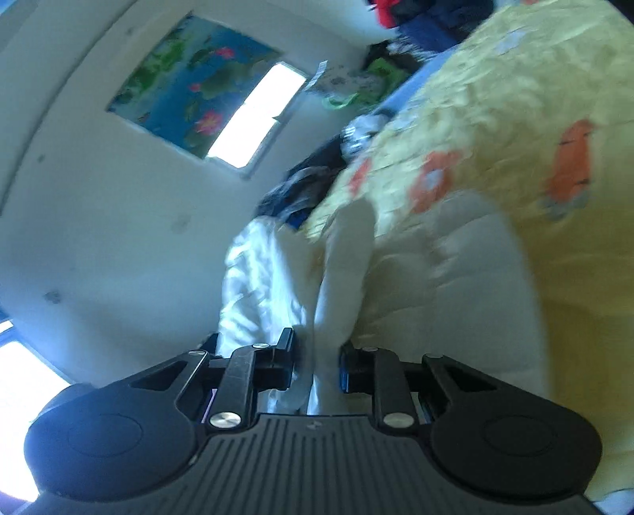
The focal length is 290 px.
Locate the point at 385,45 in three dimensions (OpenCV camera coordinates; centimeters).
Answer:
(61.2, -185.4, 192.8)

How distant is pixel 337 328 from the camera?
4.48 inches

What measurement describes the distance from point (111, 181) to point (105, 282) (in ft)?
2.766

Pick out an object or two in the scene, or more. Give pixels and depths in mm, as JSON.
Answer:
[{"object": "bedspread", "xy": [515, 99], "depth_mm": 219}, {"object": "white garment", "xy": [340, 277], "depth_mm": 123}]

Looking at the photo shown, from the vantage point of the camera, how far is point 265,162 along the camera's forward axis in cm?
222.9

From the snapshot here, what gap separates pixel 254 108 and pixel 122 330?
218.5cm

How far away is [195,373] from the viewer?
7.4 cm

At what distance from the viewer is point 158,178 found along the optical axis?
2045mm

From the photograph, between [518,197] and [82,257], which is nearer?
[518,197]

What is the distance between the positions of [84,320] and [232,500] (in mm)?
2846

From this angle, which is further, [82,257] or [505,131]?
[82,257]

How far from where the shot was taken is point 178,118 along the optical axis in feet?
6.625

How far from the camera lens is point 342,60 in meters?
2.235

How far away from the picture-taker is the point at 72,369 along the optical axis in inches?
78.58

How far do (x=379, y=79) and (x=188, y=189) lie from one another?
67.16 inches

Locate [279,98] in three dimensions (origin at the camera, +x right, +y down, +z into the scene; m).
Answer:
(-0.289, -1.420, 2.209)

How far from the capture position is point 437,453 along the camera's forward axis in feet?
0.147

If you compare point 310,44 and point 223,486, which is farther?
point 310,44
